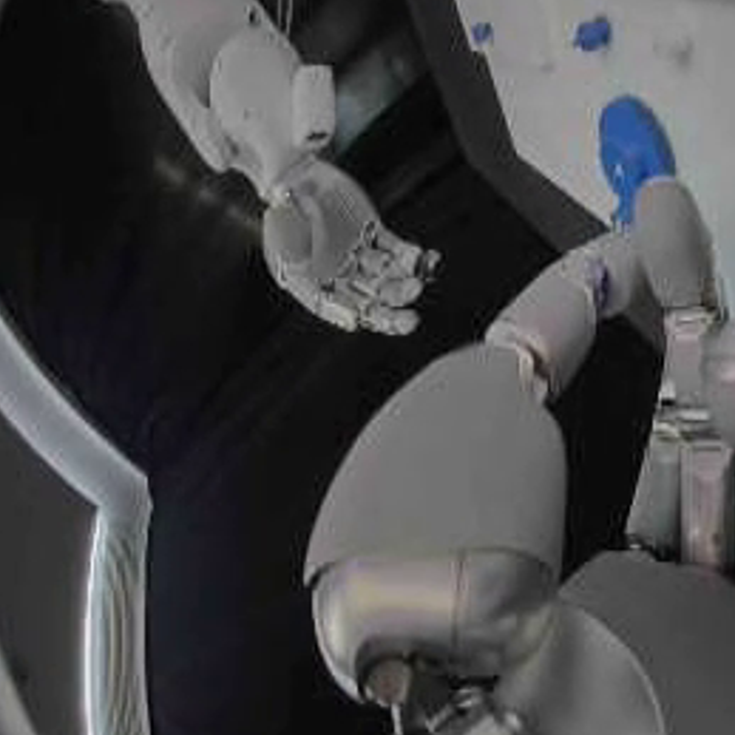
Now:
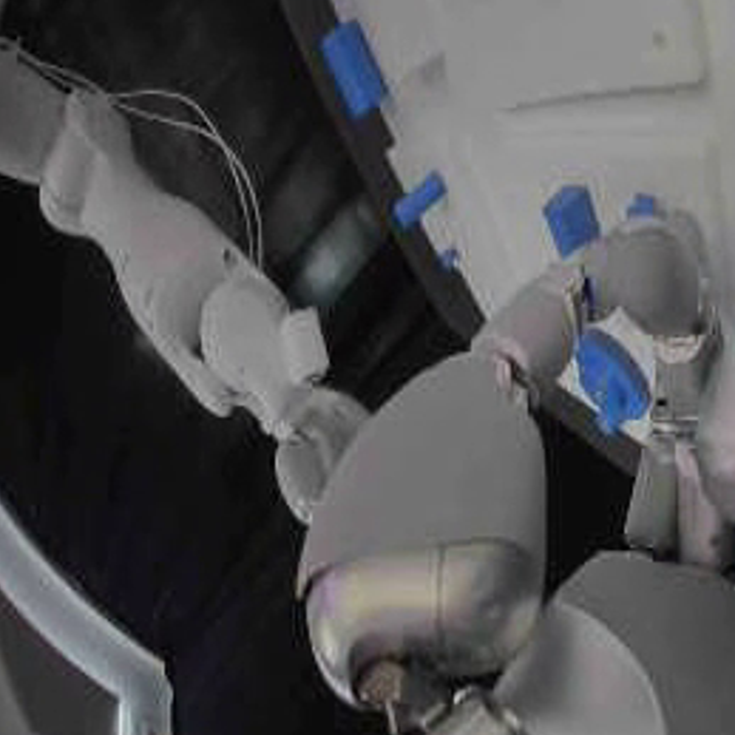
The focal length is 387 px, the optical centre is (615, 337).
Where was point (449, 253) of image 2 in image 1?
[478, 30]
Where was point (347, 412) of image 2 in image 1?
[348, 184]
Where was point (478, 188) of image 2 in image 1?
out of view
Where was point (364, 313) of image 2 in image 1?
[386, 153]
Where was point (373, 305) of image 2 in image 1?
[396, 146]
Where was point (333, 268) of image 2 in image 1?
[361, 100]
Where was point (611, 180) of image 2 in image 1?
out of view
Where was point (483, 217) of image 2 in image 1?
out of view
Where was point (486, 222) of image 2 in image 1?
out of view
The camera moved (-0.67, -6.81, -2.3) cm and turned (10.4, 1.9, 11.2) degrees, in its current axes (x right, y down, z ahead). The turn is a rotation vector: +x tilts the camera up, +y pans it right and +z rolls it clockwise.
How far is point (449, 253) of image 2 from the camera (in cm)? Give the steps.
Match in image 1: (478, 30)
Lens distortion: too large to triangulate
Estimated depth ≈ 31.4 cm
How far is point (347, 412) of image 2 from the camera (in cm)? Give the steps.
Match in image 1: (348, 184)
Lens distortion: too large to triangulate
Estimated depth ≈ 32.6 cm
